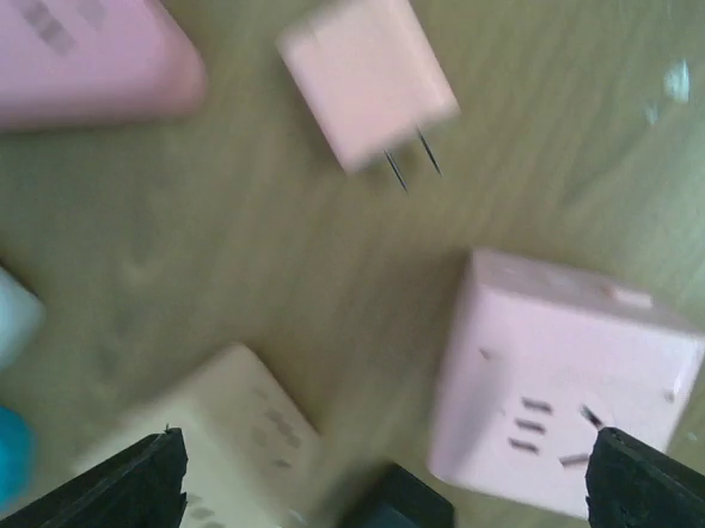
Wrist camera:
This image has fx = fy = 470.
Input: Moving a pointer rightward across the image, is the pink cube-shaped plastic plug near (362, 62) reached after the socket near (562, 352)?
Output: no
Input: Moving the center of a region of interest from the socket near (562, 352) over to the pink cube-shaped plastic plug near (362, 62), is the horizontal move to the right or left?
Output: left
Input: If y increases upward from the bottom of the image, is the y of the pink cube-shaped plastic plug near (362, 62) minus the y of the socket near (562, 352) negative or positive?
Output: positive
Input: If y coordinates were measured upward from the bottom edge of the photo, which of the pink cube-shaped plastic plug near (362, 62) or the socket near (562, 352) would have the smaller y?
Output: the socket
